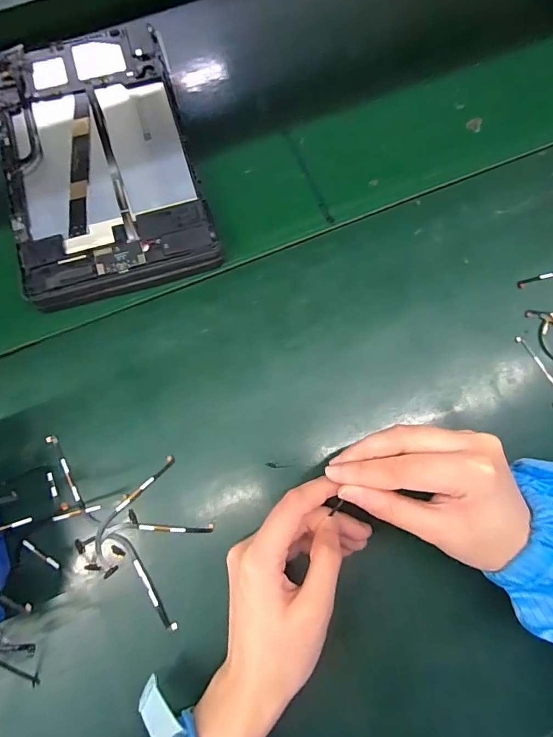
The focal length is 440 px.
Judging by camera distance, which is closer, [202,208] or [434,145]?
[202,208]

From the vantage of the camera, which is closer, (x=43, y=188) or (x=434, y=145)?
(x=43, y=188)

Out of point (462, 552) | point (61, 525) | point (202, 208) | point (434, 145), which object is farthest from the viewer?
point (434, 145)

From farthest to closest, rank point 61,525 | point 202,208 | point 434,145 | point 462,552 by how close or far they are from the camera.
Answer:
point 434,145 > point 202,208 > point 61,525 > point 462,552

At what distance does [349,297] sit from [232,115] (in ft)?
0.69

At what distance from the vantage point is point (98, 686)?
28.3cm

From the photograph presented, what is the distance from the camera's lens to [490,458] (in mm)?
231

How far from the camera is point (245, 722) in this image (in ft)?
0.77

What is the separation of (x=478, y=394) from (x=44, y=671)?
35.3cm

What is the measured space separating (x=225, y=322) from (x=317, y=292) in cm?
7.7

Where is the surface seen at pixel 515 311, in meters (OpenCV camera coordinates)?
(0.192, -0.046, 0.350)

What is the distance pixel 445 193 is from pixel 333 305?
0.465ft

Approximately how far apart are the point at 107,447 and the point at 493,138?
1.390 feet

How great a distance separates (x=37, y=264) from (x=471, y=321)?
34.0 cm

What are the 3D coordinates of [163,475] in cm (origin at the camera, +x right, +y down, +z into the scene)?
(-8.1, 7.6, 31.3)

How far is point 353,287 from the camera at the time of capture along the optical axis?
1.146 ft

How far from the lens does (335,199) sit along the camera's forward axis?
37.8 centimetres

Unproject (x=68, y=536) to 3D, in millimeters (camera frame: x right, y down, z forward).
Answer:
(-143, 115, 302)

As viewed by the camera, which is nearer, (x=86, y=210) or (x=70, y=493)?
(x=70, y=493)

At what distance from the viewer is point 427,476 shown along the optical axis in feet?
0.78

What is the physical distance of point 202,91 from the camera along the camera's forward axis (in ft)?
1.36

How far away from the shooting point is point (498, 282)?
0.36m

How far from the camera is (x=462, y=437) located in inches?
9.62
